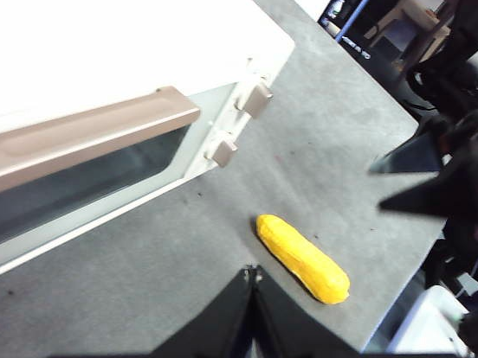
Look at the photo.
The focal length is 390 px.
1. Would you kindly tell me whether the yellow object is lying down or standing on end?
The yellow object is lying down.
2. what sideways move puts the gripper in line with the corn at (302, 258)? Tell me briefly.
2.2 in to the right, approximately.
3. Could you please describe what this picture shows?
A white, oven-like unit with a brownish bar and two knobs on its front sits on a grey surface, with a long yellow object lying nearby and dark gripper parts at the edges.
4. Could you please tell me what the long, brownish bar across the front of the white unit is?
A handle
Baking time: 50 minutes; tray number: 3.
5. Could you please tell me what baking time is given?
The baking time given is 50 minutes.
